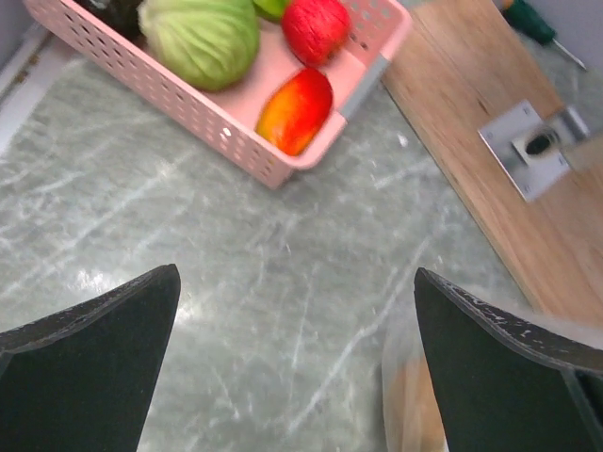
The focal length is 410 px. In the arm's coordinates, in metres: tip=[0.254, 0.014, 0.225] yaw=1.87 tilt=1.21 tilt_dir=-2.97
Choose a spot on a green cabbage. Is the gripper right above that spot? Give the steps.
Green cabbage: pixel (201, 39)
Spot straight below the gripper: (224, 319)
Offset right in the image ≈ -0.044 m
Offset up in the image ≈ 0.209 m
Image right, in the arm's axes = (cos(yaw), sin(yaw)) = (cos(1.87), sin(1.87)) = (-0.295, 0.956)
Image up, in the arm's axes = (-sin(yaw), cos(yaw)) = (-0.956, -0.295)
Move = offset right × image right + offset up × image up = -0.044 × (-0.295, 0.956) + 0.209 × (-0.956, -0.295) = (-0.187, -0.104) m
New position = tip + move = (0.254, 0.014) + (-0.187, -0.104) = (0.067, -0.090) m
Distance to move = √((-0.187)² + (-0.104)²) = 0.214 m
Lined up (within 0.02 m)? 0.214 ≥ 0.02, so no
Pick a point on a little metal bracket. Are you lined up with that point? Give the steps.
Little metal bracket: pixel (531, 145)
Spot straight below the gripper: (224, 319)
Offset right in the image ≈ 0.306 m
Offset up in the image ≈ 0.191 m
Image right, in the arm's axes = (cos(yaw), sin(yaw)) = (cos(1.87), sin(1.87)) = (-0.295, 0.956)
Image up, in the arm's axes = (-sin(yaw), cos(yaw)) = (-0.956, -0.295)
Move = offset right × image right + offset up × image up = 0.306 × (-0.295, 0.956) + 0.191 × (-0.956, -0.295) = (-0.273, 0.236) m
New position = tip + move = (0.254, 0.014) + (-0.273, 0.236) = (-0.019, 0.250) m
Distance to move = √((-0.273)² + 0.236²) = 0.361 m
Lined up (within 0.02 m)? 0.361 ≥ 0.02, so no
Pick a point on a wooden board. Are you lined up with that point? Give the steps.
Wooden board: pixel (528, 208)
Spot straight below the gripper: (224, 319)
Offset right in the image ≈ 0.328 m
Offset up in the image ≈ 0.134 m
Image right, in the arm's axes = (cos(yaw), sin(yaw)) = (cos(1.87), sin(1.87)) = (-0.295, 0.956)
Image up, in the arm's axes = (-sin(yaw), cos(yaw)) = (-0.956, -0.295)
Move = offset right × image right + offset up × image up = 0.328 × (-0.295, 0.956) + 0.134 × (-0.956, -0.295) = (-0.225, 0.274) m
New position = tip + move = (0.254, 0.014) + (-0.225, 0.274) = (0.029, 0.288) m
Distance to move = √((-0.225)² + 0.274²) = 0.355 m
Lined up (within 0.02 m)? 0.355 ≥ 0.02, so no
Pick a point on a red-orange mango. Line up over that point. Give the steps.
Red-orange mango: pixel (296, 112)
Spot straight below the gripper: (224, 319)
Offset right in the image ≈ 0.042 m
Offset up in the image ≈ 0.176 m
Image right, in the arm's axes = (cos(yaw), sin(yaw)) = (cos(1.87), sin(1.87)) = (-0.295, 0.956)
Image up, in the arm's axes = (-sin(yaw), cos(yaw)) = (-0.956, -0.295)
Move = offset right × image right + offset up × image up = 0.042 × (-0.295, 0.956) + 0.176 × (-0.956, -0.295) = (-0.181, -0.012) m
New position = tip + move = (0.254, 0.014) + (-0.181, -0.012) = (0.073, 0.002) m
Distance to move = √((-0.181)² + (-0.012)²) = 0.181 m
Lined up before the move (within 0.02 m)? 0.181 ≥ 0.02, so no
